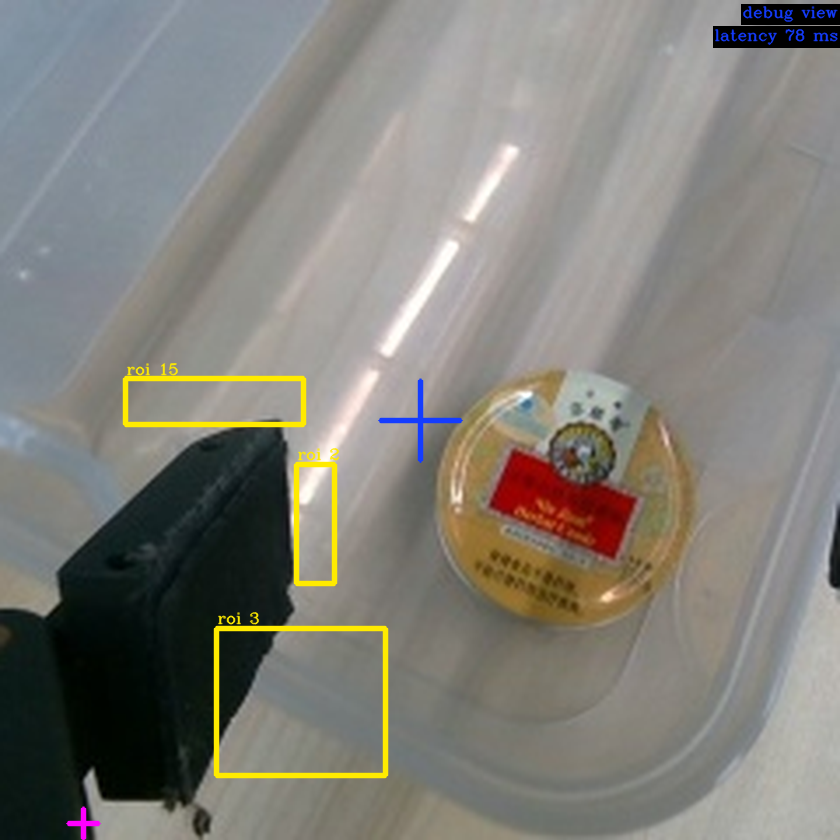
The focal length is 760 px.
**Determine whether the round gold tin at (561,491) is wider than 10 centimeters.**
no

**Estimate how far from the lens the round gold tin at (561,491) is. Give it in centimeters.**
Looks like 20.5 centimeters.

